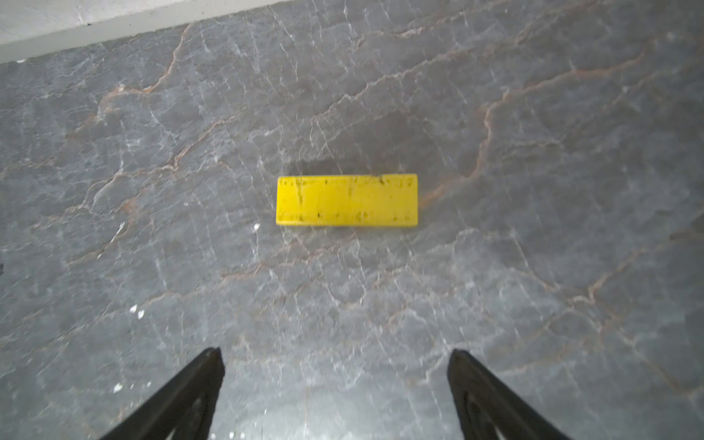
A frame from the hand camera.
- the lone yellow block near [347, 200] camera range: 156 mm.
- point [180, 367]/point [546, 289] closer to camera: Point [546, 289].
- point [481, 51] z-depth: 168 mm.
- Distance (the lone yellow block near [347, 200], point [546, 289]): 132 mm.
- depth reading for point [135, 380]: 179 mm.
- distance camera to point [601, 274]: 147 mm.
